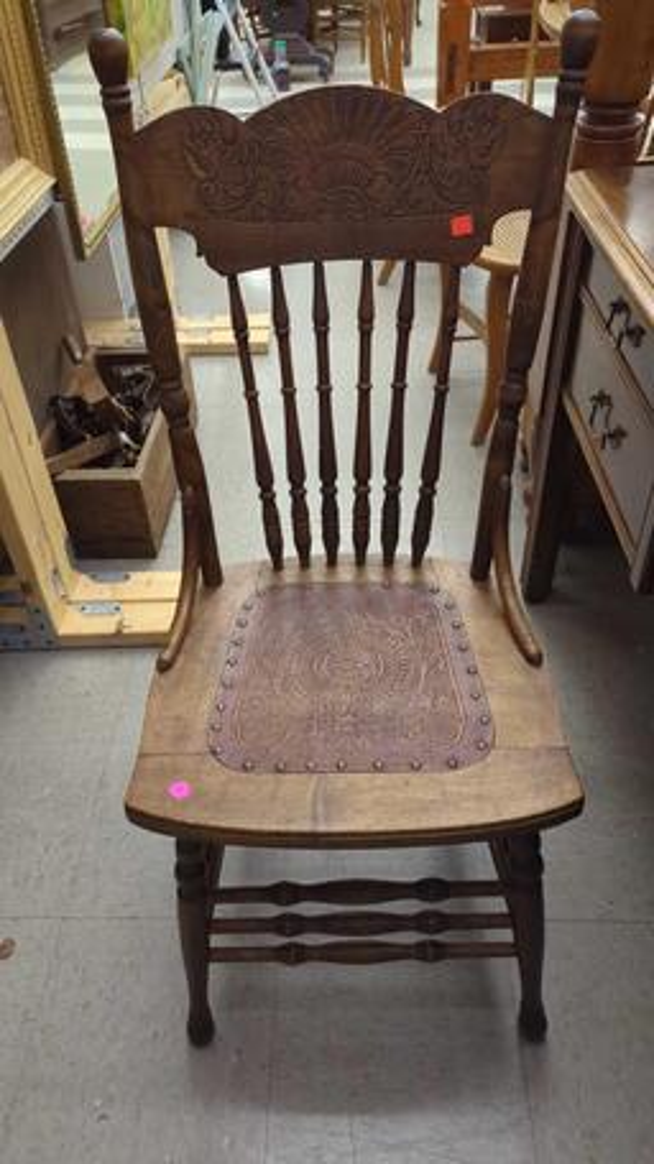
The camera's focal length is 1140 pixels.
[request] Give me the range from the camera to the wooden crate.
[reply] The camera is 1918 mm from the wooden crate.
[request] So how long's the pressed seat at pixel (338, 792)?
[reply] It's about 397 mm long.
[request] For my lab report, what is the width of the chair backrest at pixel (325, 218)?
[reply] About 415 mm, judging by the image.
[request] I want to know how far the pressed seat at pixel (338, 792) is from the camera.
[reply] Approximately 1073 mm.
[request] Depth to the chair backrest at pixel (325, 218), please.
[reply] Its depth is about 1137 mm.
